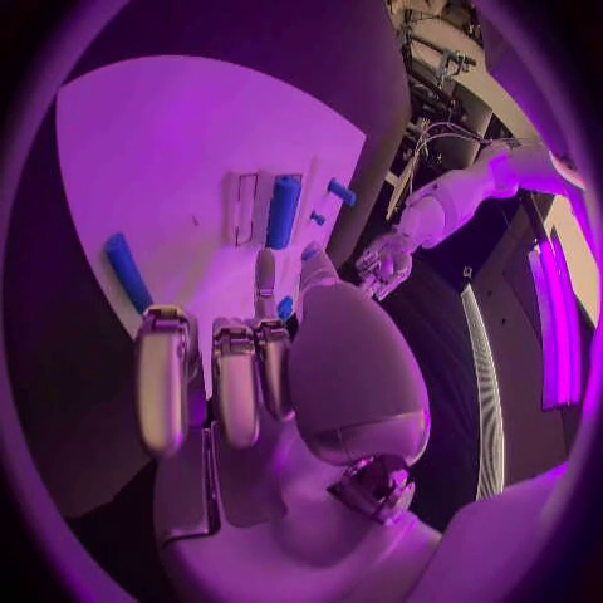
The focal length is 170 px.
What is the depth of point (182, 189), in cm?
9.3
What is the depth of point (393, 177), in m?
1.19
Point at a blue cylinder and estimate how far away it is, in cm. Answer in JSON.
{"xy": [283, 206], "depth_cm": 15.2}
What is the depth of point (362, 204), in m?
0.48
